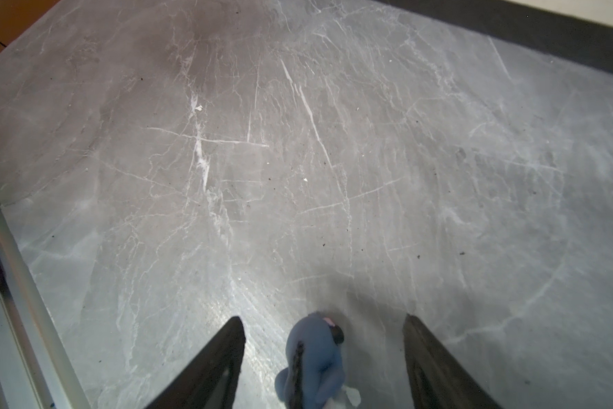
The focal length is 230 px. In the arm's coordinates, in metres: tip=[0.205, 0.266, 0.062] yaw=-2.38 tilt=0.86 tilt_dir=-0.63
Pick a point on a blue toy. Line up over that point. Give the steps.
Blue toy: at (310, 380)
Going straight down, the gripper lands at: (341, 319)
Offset right in the image ≈ -0.009 m
Offset up in the image ≈ -0.021 m
Image right, in the arm's axes = (cos(yaw), sin(yaw)) = (cos(-2.38), sin(-2.38)) = (-0.724, -0.690)
Image up, in the arm's axes = (-sin(yaw), cos(yaw)) = (0.690, -0.724)
Move = offset right * image right + offset up * image up = -0.009 * (-0.724, -0.690) + (-0.021) * (0.690, -0.724) = (-0.008, 0.021) m
Target = tip + move = (0.205, 0.266) + (-0.008, 0.021) = (0.197, 0.287) m
Distance to move = sqrt((-0.008)^2 + 0.021^2) = 0.022 m
Lined up before moving (within 0.02 m)? 0.022 >= 0.02, so no
